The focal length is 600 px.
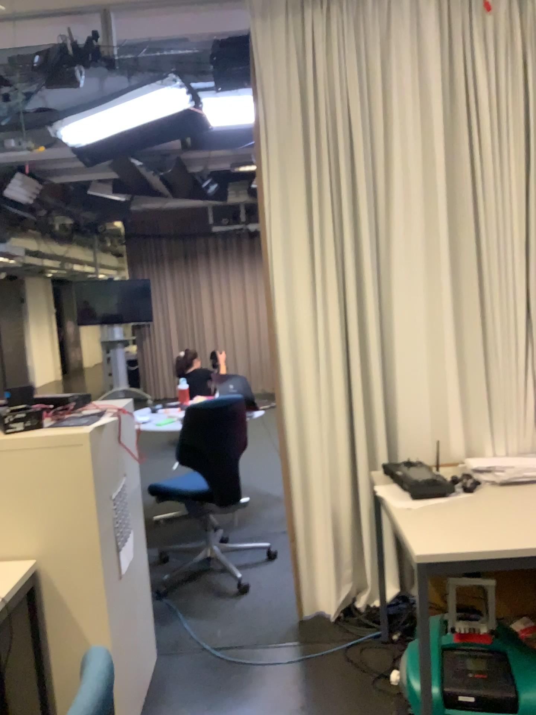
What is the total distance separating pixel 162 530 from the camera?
3.74 metres

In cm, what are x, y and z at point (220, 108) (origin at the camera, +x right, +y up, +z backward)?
(-38, 190, -462)

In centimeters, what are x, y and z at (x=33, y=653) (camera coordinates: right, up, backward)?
(-75, -95, -192)

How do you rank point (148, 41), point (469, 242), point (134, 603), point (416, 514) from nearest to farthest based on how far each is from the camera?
1. point (416, 514)
2. point (134, 603)
3. point (469, 242)
4. point (148, 41)

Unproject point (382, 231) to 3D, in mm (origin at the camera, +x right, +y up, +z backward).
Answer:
(493, 537, -2605)

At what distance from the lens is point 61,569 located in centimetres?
190

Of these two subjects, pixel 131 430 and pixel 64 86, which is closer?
pixel 131 430

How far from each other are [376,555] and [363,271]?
127cm

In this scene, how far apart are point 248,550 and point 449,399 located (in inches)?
60.2

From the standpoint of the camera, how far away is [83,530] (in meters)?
1.89

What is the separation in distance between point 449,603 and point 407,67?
213 cm

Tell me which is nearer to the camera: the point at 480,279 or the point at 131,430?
the point at 131,430

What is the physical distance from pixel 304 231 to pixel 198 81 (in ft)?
2.88

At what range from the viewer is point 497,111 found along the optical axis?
250 centimetres

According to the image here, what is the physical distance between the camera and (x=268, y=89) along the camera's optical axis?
2.51 meters

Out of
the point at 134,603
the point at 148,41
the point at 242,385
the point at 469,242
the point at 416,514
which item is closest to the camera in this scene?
the point at 416,514

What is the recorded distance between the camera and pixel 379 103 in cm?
253

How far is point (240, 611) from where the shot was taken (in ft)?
9.27

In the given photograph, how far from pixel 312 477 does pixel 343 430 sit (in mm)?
259

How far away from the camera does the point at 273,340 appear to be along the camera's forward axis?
261 centimetres

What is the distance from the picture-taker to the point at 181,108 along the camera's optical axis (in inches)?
177

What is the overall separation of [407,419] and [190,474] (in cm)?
122
